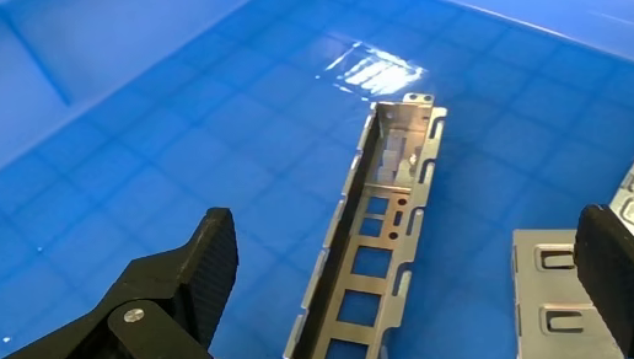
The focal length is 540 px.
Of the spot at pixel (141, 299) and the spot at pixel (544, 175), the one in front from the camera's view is the spot at pixel (141, 299).
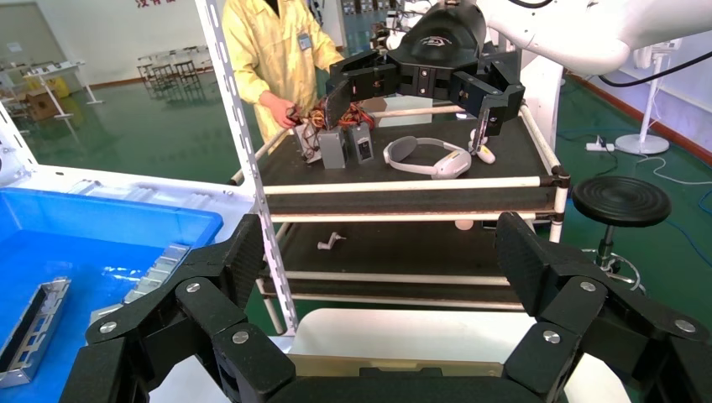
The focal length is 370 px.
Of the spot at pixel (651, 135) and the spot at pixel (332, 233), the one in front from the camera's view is the spot at pixel (332, 233).
